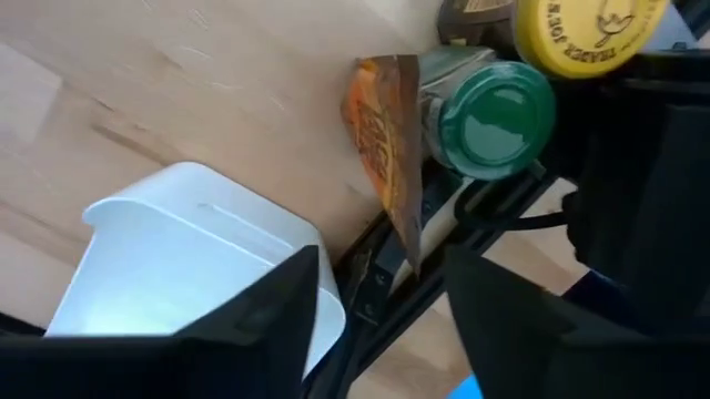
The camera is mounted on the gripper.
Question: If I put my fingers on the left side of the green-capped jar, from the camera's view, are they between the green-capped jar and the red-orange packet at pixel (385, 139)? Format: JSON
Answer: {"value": "yes"}

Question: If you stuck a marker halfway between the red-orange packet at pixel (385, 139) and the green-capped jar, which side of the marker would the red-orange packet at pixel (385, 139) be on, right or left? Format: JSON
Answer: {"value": "left"}

